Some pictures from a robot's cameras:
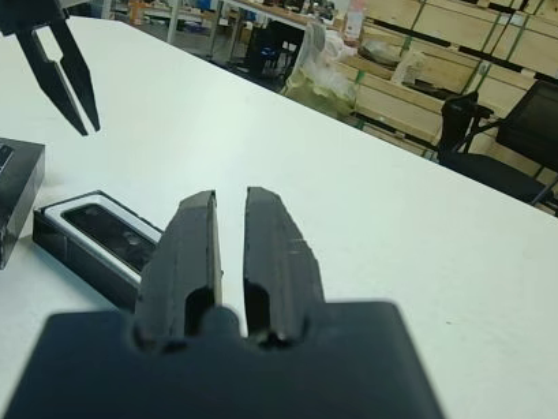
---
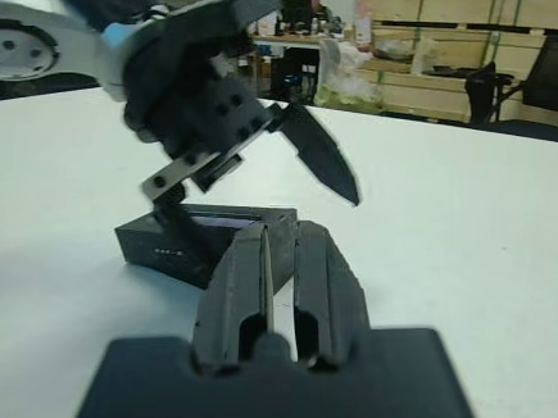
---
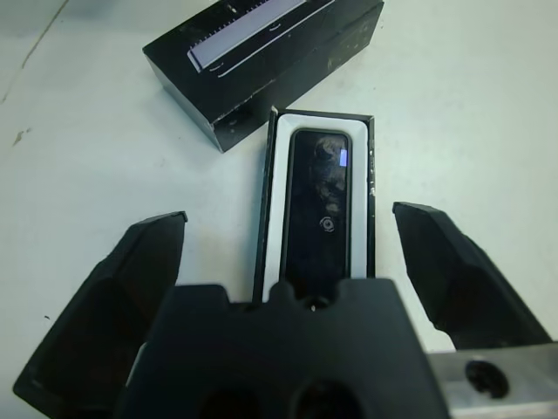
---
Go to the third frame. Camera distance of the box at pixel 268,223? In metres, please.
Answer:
0.11 m.
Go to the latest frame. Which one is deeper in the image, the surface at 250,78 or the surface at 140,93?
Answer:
The surface at 140,93.
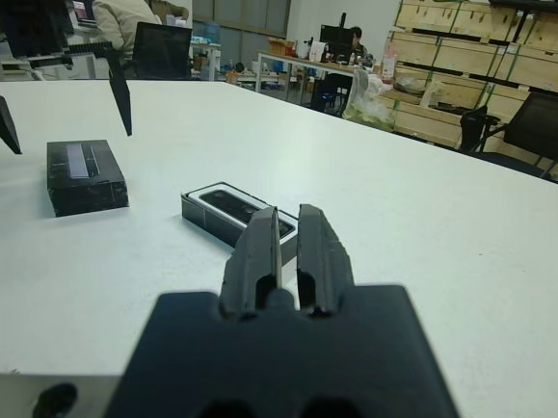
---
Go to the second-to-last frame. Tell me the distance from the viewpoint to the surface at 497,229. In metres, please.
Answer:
0.13 m.
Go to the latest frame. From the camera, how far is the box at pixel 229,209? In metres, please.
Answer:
0.24 m.
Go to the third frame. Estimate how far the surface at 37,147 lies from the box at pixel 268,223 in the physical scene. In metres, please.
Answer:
0.14 m.
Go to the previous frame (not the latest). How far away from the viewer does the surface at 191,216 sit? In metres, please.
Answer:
0.13 m.
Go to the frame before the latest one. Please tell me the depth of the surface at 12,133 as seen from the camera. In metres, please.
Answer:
0.14 m.
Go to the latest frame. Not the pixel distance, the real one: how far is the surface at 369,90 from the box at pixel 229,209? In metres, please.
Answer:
2.75 m.
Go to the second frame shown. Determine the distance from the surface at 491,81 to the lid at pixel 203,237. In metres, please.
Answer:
2.37 m.
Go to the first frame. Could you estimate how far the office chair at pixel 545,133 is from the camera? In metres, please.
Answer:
2.30 m.
